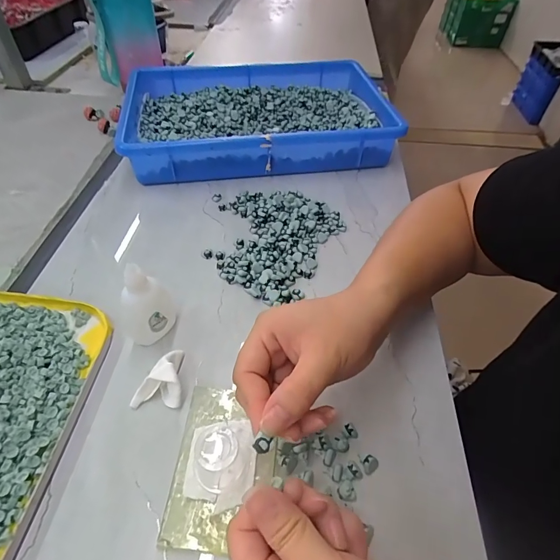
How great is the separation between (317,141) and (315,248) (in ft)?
0.499

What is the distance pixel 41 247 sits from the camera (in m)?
0.413

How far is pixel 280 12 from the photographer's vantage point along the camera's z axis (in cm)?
109.6

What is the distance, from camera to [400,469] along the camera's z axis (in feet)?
0.879

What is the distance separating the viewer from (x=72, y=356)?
0.313 metres

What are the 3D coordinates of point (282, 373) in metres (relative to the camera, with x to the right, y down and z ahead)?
(0.002, 0.062, 0.246)

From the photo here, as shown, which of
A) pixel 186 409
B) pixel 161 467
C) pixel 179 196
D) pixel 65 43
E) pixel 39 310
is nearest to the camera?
pixel 161 467

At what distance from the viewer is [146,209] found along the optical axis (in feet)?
1.486

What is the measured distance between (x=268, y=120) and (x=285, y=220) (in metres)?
0.251

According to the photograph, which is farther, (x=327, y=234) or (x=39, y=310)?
(x=327, y=234)

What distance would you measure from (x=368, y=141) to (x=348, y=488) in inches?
15.72

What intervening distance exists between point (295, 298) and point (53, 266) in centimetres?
25.8

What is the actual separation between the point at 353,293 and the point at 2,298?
1.067 feet

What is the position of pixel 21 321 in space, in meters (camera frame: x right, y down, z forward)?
(-0.231, 0.037, 0.332)

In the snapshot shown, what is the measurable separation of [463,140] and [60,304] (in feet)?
8.205

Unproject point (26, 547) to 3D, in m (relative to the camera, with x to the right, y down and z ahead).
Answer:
(-0.160, 0.170, 0.235)

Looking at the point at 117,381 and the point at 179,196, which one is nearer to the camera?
the point at 117,381

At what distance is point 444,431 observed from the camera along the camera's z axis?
0.929 ft

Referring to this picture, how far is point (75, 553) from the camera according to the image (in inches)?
9.23

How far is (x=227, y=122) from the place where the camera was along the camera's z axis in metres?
0.555

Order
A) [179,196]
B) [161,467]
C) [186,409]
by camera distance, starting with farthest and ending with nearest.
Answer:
1. [179,196]
2. [186,409]
3. [161,467]

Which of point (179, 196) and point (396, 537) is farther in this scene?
point (179, 196)

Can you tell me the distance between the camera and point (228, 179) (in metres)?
0.498
